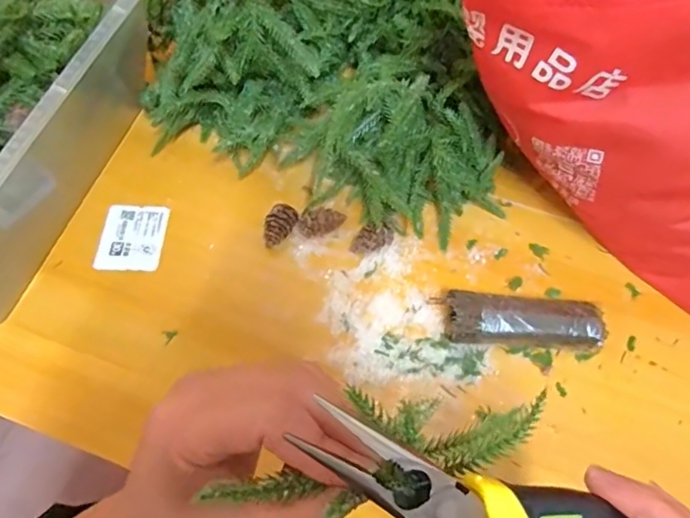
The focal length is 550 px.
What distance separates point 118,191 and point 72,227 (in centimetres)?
4.7

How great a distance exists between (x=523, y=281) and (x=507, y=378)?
8.1 centimetres

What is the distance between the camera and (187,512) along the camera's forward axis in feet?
0.614

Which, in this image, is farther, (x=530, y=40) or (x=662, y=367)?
(x=662, y=367)

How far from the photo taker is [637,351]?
0.408 meters

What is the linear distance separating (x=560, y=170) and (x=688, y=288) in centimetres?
13.2

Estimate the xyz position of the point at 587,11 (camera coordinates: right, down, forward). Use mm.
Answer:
(129, -131, 290)

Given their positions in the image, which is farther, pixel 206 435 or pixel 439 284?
pixel 439 284

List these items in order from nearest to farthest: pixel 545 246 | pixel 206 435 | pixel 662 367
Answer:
pixel 206 435, pixel 662 367, pixel 545 246

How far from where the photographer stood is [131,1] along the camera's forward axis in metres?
0.384

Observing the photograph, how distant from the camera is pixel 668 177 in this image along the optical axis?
14.23 inches

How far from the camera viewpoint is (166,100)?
460 mm

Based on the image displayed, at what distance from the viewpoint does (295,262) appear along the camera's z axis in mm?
439

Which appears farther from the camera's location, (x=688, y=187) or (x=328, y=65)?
(x=328, y=65)

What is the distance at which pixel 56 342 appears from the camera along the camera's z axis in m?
0.409

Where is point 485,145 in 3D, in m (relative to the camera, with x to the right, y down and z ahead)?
(0.116, -0.094, 0.454)

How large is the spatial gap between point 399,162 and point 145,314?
0.748ft

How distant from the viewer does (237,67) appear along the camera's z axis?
1.439 ft

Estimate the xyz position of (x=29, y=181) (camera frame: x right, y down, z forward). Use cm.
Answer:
(-23.3, -5.7, 41.2)

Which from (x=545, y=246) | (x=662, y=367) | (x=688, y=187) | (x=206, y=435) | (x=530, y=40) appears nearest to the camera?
(x=206, y=435)

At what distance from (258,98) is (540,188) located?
25.8 centimetres

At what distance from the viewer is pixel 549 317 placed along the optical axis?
0.388m

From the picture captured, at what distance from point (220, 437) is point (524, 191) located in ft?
1.229
